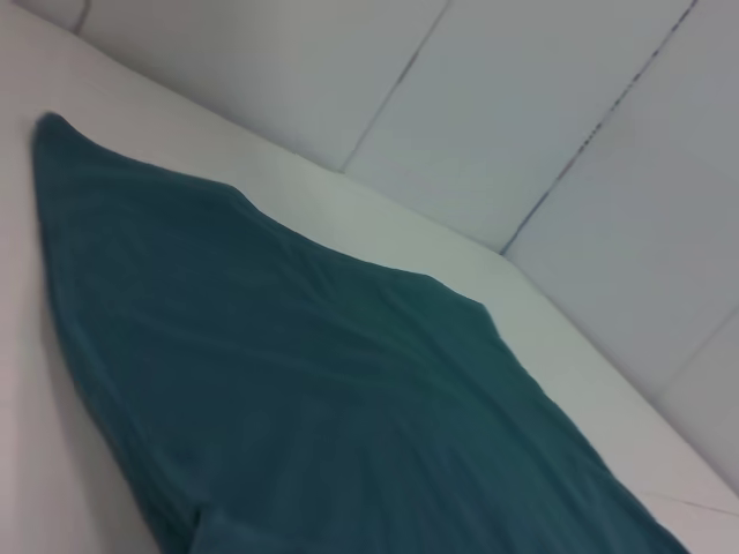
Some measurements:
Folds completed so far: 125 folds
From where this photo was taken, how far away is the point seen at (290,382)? 438 mm
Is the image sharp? No, it's rather soft and blurry.
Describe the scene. A dark teal cloth lies spread out on a plain white surface. Behind it are pale panels with visible seams, and the view is tilted.
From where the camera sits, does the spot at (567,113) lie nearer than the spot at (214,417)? no
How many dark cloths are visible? Just one.
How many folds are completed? 125 folds have been completed so far.
